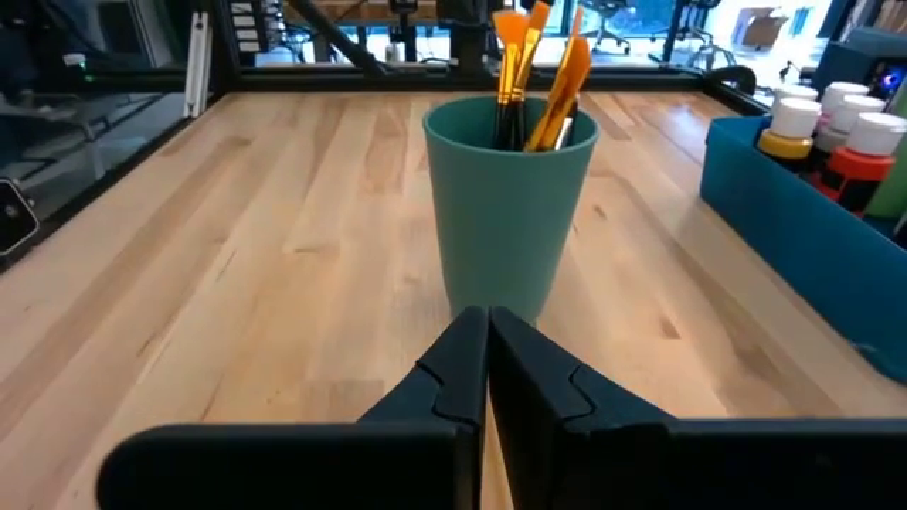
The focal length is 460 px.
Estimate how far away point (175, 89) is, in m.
0.701
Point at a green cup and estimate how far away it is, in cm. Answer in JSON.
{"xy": [505, 193], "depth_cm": 20.5}
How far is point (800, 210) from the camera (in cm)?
30.1
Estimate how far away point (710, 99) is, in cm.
68.3
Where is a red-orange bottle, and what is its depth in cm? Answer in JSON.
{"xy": [848, 179], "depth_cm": 31.6}
